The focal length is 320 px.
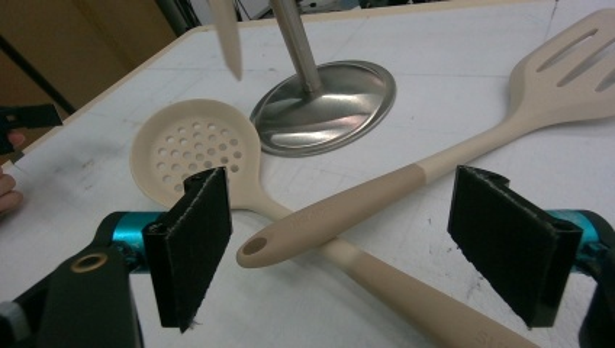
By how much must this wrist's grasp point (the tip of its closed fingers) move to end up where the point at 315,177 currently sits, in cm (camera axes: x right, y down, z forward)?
(-0.3, -0.3, 12.9)

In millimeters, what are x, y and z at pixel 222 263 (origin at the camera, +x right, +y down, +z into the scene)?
(-57, 61, 212)

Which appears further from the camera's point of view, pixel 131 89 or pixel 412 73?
pixel 131 89

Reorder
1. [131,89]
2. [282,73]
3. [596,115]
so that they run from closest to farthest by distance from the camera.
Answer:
[596,115] < [282,73] < [131,89]

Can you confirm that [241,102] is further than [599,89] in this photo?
Yes

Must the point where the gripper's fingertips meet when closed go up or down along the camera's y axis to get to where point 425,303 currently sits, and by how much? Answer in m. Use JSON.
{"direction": "down", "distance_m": 0.052}

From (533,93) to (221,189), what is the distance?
0.720 ft

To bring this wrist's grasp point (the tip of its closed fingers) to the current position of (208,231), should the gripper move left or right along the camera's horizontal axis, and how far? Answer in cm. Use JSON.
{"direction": "left", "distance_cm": 3.5}

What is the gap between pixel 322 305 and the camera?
0.17 meters

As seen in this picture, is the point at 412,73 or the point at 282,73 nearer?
the point at 412,73

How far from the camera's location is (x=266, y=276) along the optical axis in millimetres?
195

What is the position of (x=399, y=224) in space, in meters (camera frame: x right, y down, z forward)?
(0.056, 0.031, 0.191)

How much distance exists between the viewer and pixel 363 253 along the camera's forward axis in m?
0.17

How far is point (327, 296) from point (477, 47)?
0.863ft

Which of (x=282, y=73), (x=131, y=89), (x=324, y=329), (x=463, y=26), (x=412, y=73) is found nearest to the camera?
(x=324, y=329)

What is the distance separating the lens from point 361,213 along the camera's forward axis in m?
0.17

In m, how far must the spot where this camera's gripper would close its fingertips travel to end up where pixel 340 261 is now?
0.07

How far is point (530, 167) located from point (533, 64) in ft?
0.28

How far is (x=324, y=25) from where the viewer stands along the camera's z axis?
17.44 inches

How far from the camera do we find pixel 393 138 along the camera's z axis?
0.24 metres

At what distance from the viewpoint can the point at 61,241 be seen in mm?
290

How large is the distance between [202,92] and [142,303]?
11.32 inches

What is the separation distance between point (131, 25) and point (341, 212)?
2059 millimetres

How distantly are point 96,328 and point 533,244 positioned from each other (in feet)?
0.27

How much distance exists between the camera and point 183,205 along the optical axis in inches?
3.03

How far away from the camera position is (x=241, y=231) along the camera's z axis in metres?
0.23

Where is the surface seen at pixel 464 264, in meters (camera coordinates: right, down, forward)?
(0.082, 0.047, 0.163)
